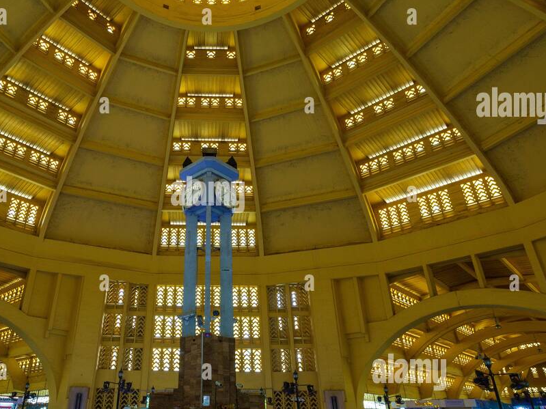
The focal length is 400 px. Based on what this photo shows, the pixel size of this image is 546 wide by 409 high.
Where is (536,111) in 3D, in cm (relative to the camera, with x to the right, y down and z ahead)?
(1062, -375, 1892)

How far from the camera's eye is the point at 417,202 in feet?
77.6

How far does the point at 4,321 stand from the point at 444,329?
1046 inches

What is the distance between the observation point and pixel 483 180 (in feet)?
72.1

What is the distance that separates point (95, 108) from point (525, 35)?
62.3 ft

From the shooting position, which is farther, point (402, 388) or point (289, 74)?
point (402, 388)

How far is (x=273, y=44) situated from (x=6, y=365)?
26861 millimetres

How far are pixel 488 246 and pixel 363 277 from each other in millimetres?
5989

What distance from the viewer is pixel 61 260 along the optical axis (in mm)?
20500

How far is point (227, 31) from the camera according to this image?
20717mm

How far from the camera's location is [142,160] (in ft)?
73.1

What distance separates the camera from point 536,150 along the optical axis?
1971cm

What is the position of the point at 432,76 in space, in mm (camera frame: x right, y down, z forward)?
(6989, -5767, 20119)

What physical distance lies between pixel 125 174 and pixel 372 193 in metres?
14.2

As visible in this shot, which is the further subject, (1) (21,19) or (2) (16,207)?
(2) (16,207)

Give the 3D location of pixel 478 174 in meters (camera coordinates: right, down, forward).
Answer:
(9.96, -1.41, 22.13)

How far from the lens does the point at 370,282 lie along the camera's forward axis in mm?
23119

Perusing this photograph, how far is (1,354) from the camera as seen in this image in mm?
23435

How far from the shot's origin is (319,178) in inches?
941

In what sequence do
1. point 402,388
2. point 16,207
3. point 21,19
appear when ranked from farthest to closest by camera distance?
point 402,388
point 16,207
point 21,19

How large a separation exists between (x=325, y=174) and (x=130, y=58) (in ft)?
40.1

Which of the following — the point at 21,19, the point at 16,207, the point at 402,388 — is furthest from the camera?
the point at 402,388
